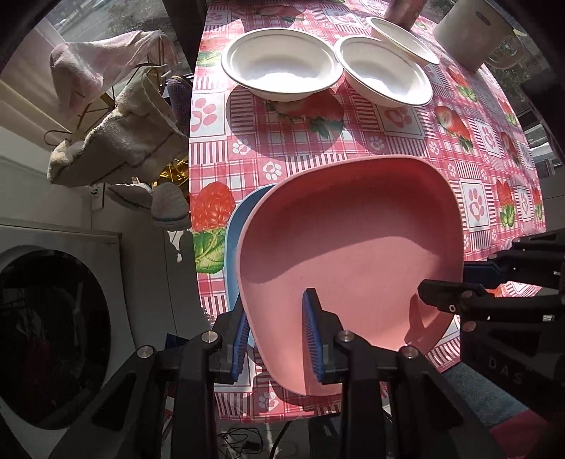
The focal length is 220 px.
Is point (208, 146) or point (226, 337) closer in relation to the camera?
point (226, 337)

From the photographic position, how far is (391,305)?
0.150 metres

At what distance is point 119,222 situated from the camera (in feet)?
2.515

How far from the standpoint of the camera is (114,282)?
0.671 m

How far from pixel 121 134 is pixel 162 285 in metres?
0.658

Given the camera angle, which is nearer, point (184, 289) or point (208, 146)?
point (208, 146)

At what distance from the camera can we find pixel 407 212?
14.2 centimetres

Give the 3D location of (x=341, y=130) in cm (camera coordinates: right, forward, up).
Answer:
(7.4, 22.8, 12.9)

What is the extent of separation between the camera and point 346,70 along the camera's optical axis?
0.182 m

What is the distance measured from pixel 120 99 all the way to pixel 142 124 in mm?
66

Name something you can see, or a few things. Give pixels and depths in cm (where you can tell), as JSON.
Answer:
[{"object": "pink plate", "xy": [353, 240], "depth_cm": 14.3}, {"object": "pale mug", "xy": [473, 31]}, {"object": "blue plate", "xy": [240, 226]}, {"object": "pink strawberry-and-paw cloth", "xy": [388, 134], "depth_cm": 23.1}, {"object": "washing machine door", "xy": [53, 317]}]

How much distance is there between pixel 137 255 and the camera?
2.500ft

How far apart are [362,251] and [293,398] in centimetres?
15.7

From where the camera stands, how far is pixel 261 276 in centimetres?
13.1

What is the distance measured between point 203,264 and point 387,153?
246 millimetres

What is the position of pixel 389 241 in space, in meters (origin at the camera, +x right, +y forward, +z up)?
(0.081, 0.146, -0.002)

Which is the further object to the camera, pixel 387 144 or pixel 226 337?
pixel 387 144

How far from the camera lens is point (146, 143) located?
312 millimetres
